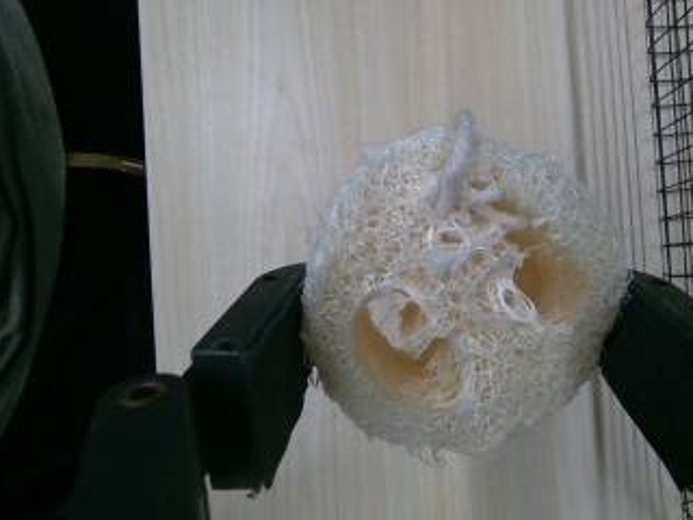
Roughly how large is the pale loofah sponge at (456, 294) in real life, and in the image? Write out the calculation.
Real size ≈ 5.1 cm
Endpoints: (383, 435), (529, 157)
Apparent size = √((529 − 383)² + (435 − 157)²) = 314 px
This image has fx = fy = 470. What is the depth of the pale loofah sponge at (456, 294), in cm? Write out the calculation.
Distance = focal length × real size ÷ apparent size = 470 × 5.1 ÷ 314 = 7.6 cm
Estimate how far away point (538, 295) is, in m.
0.08
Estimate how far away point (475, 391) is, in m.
0.07
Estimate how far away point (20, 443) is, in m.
0.31
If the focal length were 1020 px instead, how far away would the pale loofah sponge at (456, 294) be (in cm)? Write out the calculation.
Distance = focal length × real size ÷ apparent size = 1020 × 5.1 ÷ 314 = 16.6 cm
